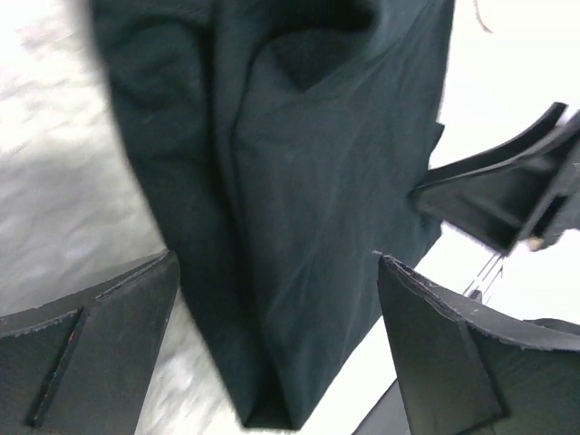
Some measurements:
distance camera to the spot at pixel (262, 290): 7 inches
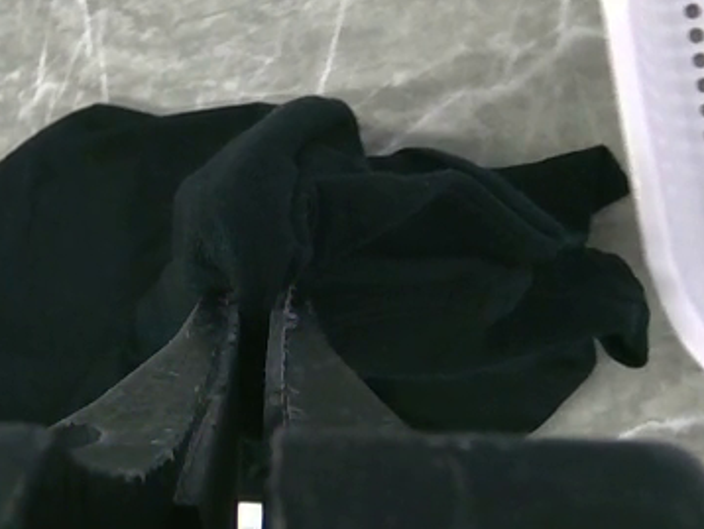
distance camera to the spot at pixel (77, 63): 19 inches
